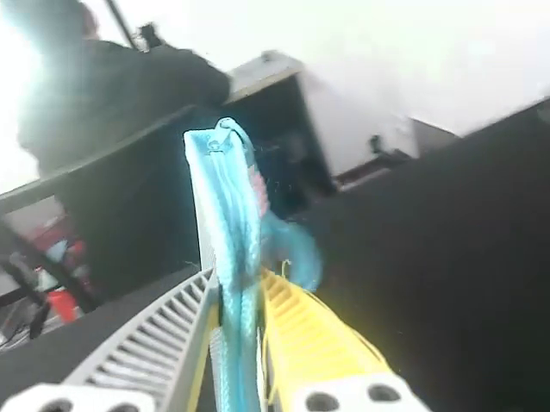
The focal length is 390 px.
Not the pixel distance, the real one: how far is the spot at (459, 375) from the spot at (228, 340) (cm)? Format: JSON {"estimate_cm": 28.8}
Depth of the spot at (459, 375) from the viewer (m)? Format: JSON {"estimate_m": 0.329}
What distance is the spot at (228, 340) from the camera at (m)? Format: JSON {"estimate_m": 0.116}
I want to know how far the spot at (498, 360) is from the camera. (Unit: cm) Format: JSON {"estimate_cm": 32.8}
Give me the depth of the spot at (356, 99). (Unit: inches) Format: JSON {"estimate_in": 64.3}
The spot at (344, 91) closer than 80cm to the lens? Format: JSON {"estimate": false}
